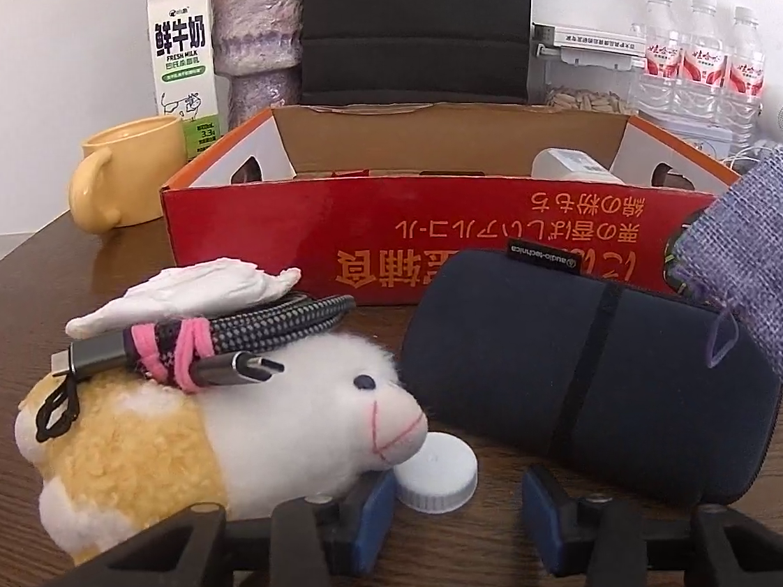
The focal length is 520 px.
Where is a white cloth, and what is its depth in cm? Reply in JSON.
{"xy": [183, 294], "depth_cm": 15.7}
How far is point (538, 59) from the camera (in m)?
0.530
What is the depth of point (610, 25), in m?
0.561
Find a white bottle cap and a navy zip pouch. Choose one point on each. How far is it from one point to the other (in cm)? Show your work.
White bottle cap: at (438, 473), depth: about 16.6 cm
Navy zip pouch: at (588, 370), depth: about 17.5 cm
Difference in the image plane: about 6.1 cm
Depth difference = 17.5 - 16.6 = 0.9 cm
Straight-line distance = sqrt(difference in the image plane^2 + depth difference^2) = sqrt(6.1^2 + 0.9^2) = 6.2 cm
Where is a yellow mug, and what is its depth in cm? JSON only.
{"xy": [121, 175], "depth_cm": 34.1}
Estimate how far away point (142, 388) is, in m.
0.126
